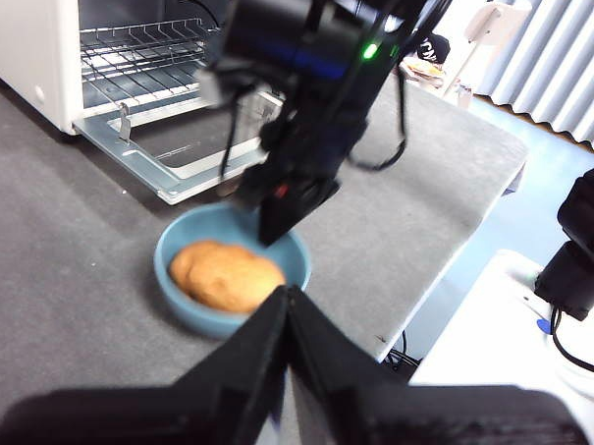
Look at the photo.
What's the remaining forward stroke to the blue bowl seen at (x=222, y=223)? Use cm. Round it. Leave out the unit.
25
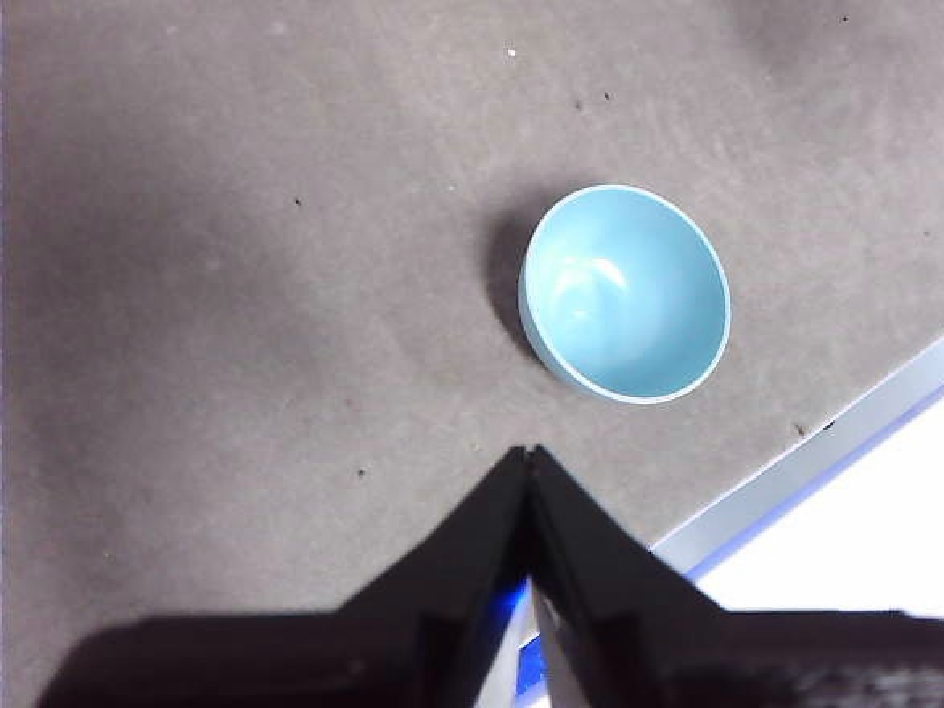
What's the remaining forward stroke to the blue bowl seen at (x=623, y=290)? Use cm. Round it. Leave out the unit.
31
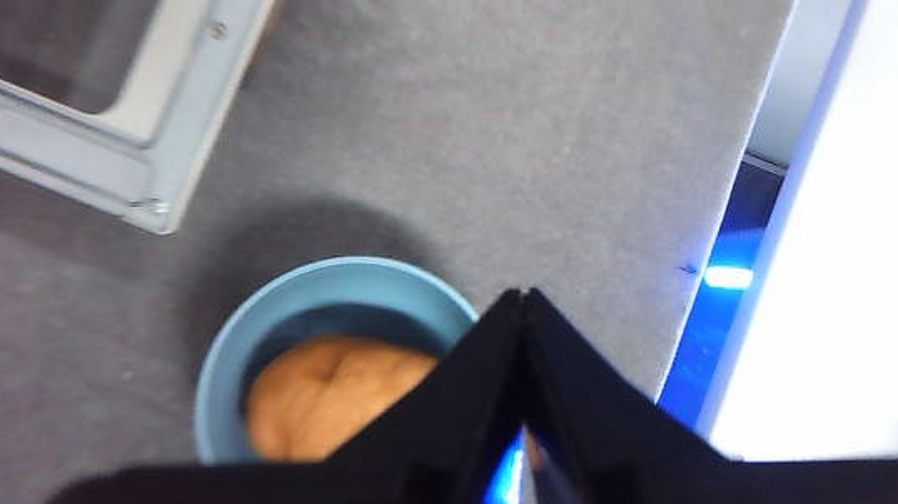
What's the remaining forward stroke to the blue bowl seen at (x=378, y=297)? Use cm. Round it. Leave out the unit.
18
